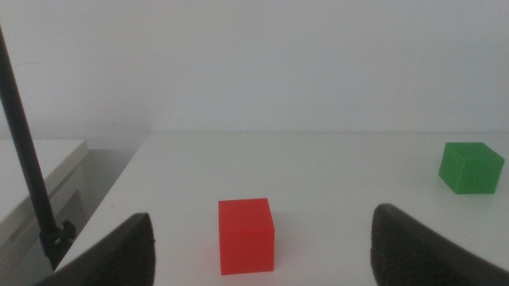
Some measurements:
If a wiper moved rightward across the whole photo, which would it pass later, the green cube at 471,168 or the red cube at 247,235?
The green cube.
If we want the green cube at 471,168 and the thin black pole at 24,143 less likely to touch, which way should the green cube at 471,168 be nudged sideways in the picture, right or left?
Right.
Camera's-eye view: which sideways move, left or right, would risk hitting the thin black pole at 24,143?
Left.
